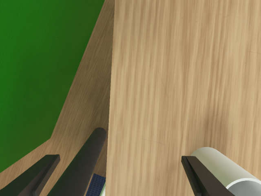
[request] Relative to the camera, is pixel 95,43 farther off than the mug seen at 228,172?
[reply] Yep.
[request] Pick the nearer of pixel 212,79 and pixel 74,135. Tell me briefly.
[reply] Pixel 212,79 is nearer.
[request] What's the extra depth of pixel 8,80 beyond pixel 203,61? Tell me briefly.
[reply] 7.8in more distance.
